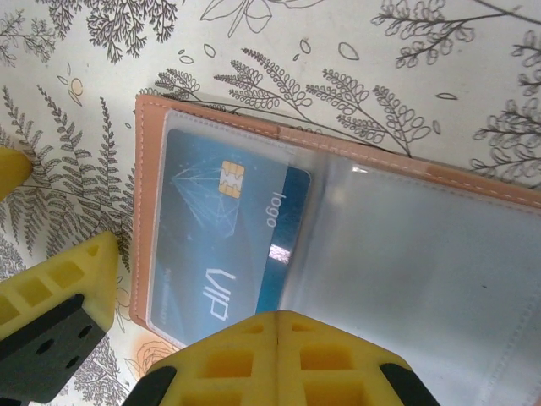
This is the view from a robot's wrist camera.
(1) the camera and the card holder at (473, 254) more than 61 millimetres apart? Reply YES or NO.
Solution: YES
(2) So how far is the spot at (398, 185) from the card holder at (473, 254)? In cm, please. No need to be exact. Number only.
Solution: 3
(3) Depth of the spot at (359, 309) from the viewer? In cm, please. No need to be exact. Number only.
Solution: 11
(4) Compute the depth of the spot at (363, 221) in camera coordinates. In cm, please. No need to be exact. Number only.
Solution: 10
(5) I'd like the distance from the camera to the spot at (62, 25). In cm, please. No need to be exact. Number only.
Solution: 14
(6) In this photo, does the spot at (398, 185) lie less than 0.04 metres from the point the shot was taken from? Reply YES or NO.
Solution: NO
